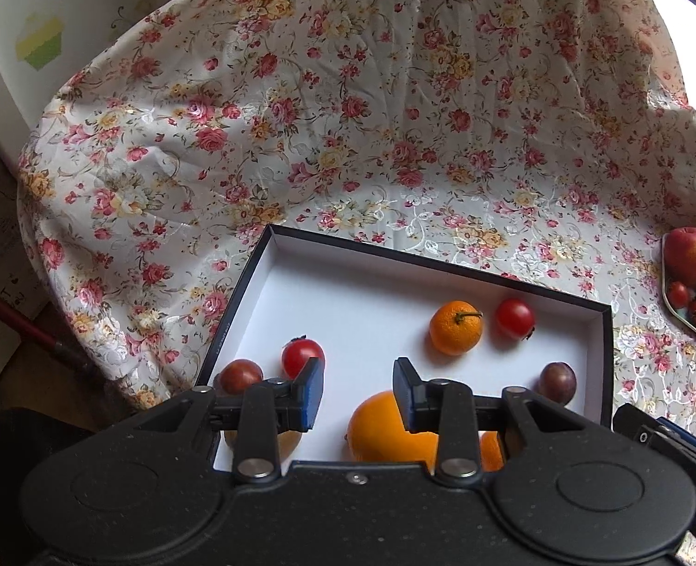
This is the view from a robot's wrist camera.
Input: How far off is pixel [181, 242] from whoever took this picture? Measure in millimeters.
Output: 298
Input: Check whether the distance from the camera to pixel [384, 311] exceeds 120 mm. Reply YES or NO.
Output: YES.
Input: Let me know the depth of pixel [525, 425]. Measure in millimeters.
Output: 70
